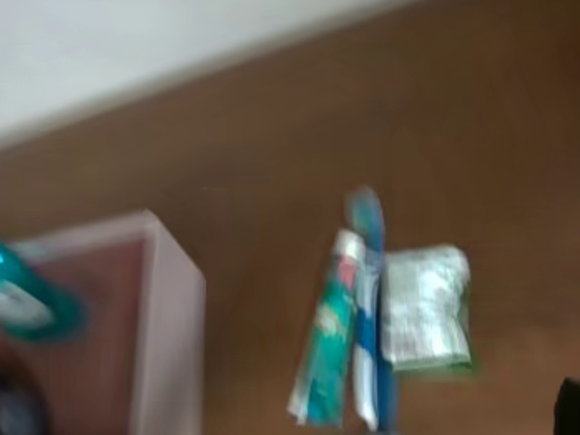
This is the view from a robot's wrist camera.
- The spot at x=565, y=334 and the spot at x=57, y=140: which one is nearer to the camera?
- the spot at x=565, y=334
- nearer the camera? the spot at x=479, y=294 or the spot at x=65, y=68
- the spot at x=479, y=294
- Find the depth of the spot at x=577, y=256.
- 40.0 cm
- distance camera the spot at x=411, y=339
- 36.2 cm
